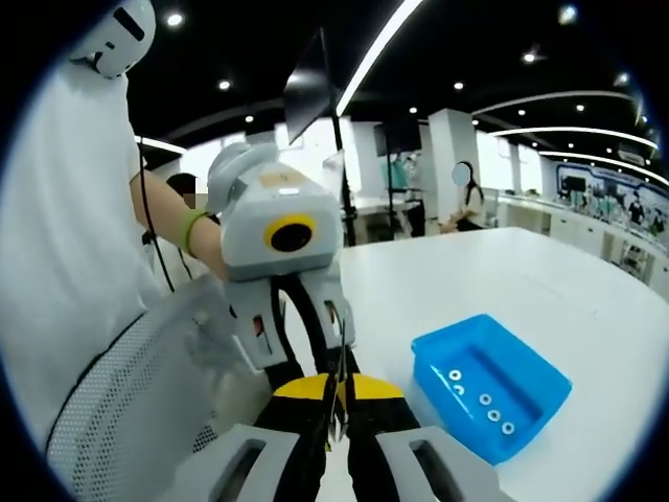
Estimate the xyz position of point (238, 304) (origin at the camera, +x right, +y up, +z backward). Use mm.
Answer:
(-65, -24, -135)

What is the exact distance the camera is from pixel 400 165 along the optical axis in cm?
167.8

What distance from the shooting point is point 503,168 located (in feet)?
12.610

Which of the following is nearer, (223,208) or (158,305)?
(223,208)

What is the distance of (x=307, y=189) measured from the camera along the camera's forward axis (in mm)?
111

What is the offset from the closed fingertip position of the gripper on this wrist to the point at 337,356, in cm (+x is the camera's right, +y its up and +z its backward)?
(-0.4, 0.5, -1.1)

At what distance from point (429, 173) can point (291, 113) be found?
13.185 ft

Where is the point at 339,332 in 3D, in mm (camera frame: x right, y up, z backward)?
(1, -43, -146)

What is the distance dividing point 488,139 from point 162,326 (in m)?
5.970

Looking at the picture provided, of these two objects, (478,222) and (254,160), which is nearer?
(254,160)

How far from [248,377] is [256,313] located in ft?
0.528

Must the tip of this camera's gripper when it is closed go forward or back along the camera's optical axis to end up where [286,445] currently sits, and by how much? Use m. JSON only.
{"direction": "back", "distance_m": 0.079}

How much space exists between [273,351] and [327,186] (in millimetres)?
867

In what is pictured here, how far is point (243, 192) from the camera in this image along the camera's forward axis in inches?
4.14

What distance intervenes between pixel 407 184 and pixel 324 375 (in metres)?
1.857

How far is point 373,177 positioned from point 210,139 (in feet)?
11.269

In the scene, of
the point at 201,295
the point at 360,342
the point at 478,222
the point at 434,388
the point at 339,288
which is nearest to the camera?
the point at 339,288

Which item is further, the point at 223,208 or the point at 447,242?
the point at 447,242

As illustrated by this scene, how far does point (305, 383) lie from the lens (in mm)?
91

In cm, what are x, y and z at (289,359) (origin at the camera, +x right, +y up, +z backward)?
(-3.0, -5.7, -12.8)

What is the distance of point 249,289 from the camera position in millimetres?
141

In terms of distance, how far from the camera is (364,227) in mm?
2898

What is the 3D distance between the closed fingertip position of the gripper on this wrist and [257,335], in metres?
0.058

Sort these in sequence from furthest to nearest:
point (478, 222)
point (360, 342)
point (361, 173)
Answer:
point (361, 173) → point (478, 222) → point (360, 342)

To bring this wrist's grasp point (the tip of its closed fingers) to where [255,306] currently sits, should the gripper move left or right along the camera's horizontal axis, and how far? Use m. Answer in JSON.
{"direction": "left", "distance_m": 0.058}

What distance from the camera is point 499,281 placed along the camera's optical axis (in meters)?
0.410

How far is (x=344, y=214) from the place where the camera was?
0.910m
